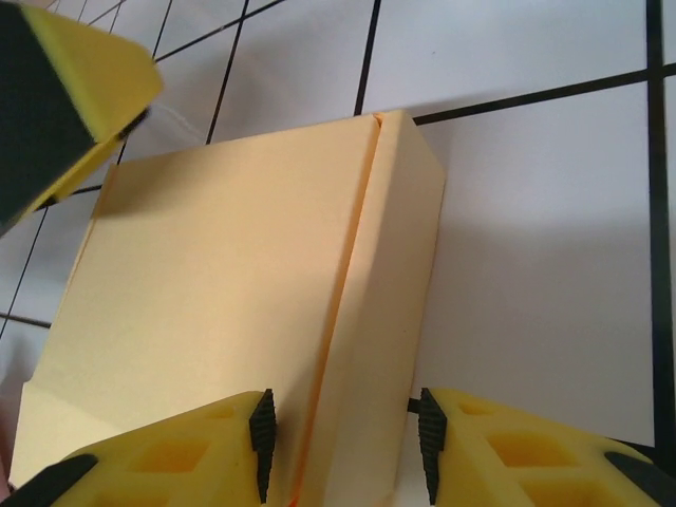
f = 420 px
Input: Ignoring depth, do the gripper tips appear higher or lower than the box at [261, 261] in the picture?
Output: lower
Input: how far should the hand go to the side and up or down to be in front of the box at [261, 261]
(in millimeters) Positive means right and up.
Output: -23, 20
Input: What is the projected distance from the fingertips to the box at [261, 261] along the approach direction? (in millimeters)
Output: 34
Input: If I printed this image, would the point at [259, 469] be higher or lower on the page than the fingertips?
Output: lower
